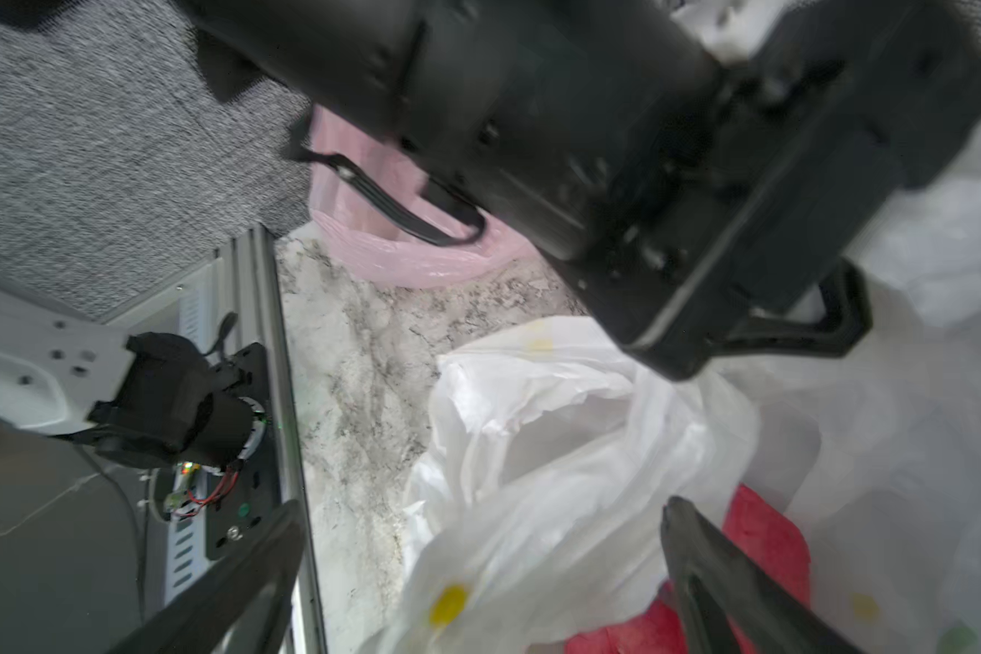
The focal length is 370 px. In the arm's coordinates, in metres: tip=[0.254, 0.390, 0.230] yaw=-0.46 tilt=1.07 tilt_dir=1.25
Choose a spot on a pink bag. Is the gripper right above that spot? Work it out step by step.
Pink bag: at (375, 250)
Spot straight below the gripper: (558, 560)
Offset right in the image ≈ -0.165 m
Offset up in the image ≈ 0.261 m
Image right, in the arm's axes = (cos(yaw), sin(yaw)) = (cos(-0.46), sin(-0.46)) = (0.896, -0.444)
Image up, in the arm's axes = (-sin(yaw), cos(yaw)) = (0.444, 0.896)
Move = offset right × image right + offset up × image up = -0.165 × (0.896, -0.444) + 0.261 × (0.444, 0.896) = (-0.032, 0.307) m
Target = tip + move = (0.254, 0.390) + (-0.032, 0.307) = (0.222, 0.697) m
Distance to move = √((-0.032)² + 0.307²) = 0.309 m
Lined up (within 0.02 m)? 0.309 ≥ 0.02, so no
